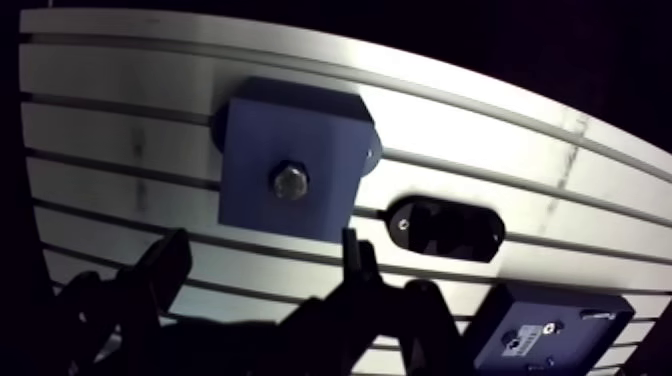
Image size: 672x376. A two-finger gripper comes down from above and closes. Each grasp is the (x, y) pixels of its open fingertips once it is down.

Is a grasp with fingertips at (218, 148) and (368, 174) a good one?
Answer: Yes

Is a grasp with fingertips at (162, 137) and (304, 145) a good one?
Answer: No

